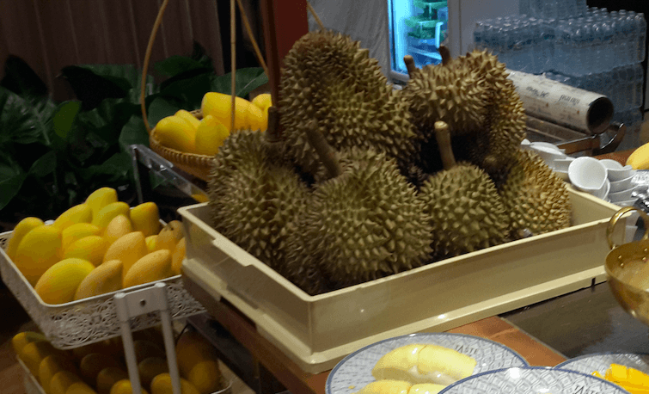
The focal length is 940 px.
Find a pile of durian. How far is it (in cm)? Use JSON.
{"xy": [381, 168], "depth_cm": 144.4}
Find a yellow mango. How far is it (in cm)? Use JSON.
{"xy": [63, 280], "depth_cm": 195.0}
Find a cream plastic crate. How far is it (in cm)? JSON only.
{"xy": [398, 293], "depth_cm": 139.9}
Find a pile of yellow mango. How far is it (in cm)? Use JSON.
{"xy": [95, 248], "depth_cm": 204.7}
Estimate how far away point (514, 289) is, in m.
1.479
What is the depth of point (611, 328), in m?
1.402
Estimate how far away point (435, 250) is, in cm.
148.5
